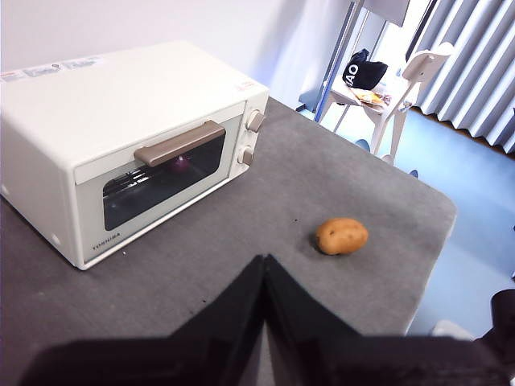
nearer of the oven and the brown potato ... The oven
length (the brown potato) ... 0.090m
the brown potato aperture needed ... 0.061m
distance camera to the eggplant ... 0.531m
